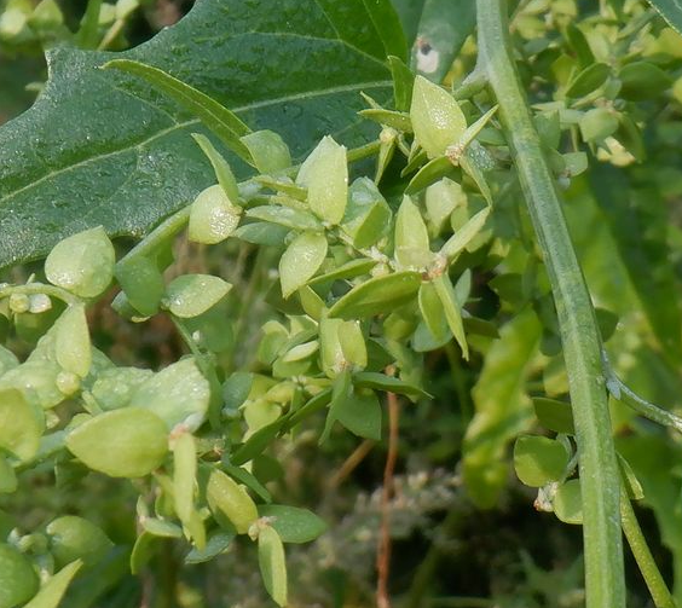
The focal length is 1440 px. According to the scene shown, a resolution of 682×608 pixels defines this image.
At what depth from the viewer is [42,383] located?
11.9 inches

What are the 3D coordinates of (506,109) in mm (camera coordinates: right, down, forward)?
(42, -49, 361)

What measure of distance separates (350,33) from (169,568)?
0.49 metres

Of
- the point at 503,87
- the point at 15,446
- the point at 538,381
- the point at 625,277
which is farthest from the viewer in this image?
the point at 538,381

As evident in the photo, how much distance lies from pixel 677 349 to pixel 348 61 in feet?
1.15

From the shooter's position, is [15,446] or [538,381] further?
[538,381]

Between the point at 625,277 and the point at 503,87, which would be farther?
the point at 625,277

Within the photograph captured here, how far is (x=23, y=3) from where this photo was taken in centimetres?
57

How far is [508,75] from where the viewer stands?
370 mm

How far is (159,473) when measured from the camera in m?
0.30

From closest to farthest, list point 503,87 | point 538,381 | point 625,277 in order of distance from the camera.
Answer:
point 503,87 → point 625,277 → point 538,381

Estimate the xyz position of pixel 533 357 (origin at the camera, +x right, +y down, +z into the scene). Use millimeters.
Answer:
(113, 31, 845)

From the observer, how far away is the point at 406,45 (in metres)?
0.43

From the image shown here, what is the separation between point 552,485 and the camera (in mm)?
351

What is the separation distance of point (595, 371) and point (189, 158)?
0.40ft

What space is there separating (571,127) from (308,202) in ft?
0.53

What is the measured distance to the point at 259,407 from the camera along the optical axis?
325 millimetres

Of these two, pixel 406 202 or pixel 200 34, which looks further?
pixel 200 34

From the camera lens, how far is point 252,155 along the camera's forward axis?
34 cm

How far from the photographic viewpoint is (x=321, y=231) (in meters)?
0.32

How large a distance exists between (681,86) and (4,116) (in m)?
0.80

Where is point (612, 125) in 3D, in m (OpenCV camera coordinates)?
(0.08, -0.05, 0.42)

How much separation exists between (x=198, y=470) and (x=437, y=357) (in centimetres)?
72
